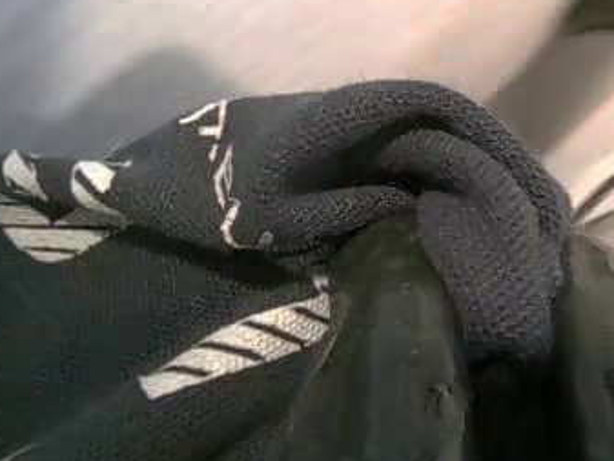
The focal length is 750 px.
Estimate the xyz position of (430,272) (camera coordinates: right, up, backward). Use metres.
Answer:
(0.013, -0.004, -0.075)

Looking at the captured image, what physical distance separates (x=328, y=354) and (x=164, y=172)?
0.155 feet

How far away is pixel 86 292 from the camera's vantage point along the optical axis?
0.117m

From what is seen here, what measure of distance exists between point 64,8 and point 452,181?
0.085 m

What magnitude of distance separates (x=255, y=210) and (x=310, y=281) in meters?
0.012

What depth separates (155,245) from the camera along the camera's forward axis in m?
0.115

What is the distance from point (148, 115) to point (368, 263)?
4.10 inches

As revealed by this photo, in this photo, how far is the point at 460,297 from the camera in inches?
2.85

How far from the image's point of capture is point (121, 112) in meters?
0.160

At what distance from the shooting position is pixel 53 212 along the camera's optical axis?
0.127 metres

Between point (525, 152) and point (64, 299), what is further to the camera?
point (64, 299)

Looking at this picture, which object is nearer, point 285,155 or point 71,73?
point 285,155

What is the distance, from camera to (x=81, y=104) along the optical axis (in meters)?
0.148

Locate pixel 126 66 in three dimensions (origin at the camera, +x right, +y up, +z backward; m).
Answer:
(-0.035, 0.033, -0.152)

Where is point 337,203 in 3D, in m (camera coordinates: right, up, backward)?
(0.004, 0.003, -0.090)

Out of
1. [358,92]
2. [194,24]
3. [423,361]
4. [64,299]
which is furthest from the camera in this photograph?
[194,24]

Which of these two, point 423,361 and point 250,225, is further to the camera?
point 250,225

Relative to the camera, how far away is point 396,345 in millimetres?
66

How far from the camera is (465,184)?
0.260ft

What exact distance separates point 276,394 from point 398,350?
3.2 centimetres

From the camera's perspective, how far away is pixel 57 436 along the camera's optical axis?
9.7 cm

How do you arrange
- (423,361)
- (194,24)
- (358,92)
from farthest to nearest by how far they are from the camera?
1. (194,24)
2. (358,92)
3. (423,361)

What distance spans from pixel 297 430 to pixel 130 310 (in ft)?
0.175
